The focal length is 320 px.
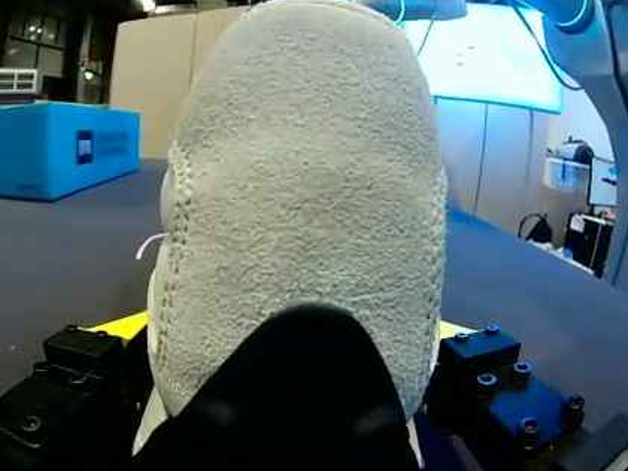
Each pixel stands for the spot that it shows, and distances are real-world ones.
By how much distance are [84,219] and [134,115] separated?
42.0 cm

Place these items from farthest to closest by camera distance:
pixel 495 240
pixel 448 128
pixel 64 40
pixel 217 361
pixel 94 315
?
pixel 64 40
pixel 448 128
pixel 495 240
pixel 94 315
pixel 217 361

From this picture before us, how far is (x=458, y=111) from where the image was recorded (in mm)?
2098

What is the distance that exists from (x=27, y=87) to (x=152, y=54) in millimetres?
1385

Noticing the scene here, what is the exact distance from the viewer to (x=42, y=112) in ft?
0.922

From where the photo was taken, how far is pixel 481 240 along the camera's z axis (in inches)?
13.86

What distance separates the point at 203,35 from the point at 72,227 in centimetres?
241.5

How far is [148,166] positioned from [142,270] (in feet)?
2.087

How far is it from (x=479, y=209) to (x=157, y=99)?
9.240ft

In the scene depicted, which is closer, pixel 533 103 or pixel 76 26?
pixel 533 103

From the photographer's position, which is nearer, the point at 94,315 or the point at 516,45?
the point at 94,315

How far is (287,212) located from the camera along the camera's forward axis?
4.2 cm

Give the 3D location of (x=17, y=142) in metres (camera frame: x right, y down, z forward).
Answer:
(-0.423, -0.118, 0.285)

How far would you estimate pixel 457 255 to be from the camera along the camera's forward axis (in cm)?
29.8

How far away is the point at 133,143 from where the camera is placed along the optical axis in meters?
0.604

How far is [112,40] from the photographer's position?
447.8 centimetres

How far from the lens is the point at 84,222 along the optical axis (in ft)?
0.903

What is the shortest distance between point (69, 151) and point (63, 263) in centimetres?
28.1

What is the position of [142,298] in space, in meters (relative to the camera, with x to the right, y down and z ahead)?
(-0.104, 0.042, 0.171)

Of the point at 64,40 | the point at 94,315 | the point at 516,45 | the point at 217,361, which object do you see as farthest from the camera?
the point at 64,40

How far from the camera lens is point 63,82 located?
4.022 m

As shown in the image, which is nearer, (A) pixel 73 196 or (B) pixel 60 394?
(B) pixel 60 394

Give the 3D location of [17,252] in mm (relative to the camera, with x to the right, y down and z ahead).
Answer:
(-247, 26, 178)
